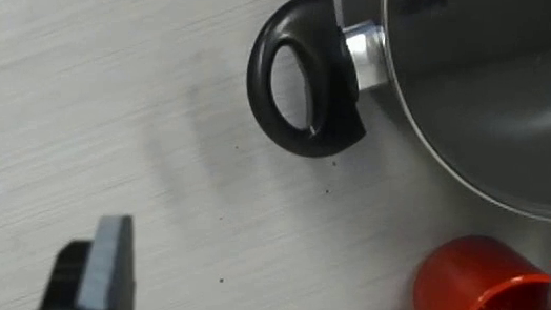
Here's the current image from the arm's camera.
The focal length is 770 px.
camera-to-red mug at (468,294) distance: 50.7 centimeters
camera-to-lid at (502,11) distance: 40.2 centimeters
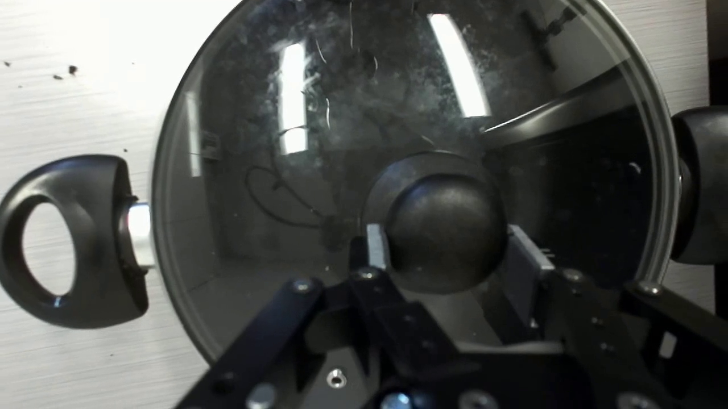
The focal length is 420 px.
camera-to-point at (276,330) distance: 9.9 centimeters
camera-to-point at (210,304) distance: 19.9 centimeters
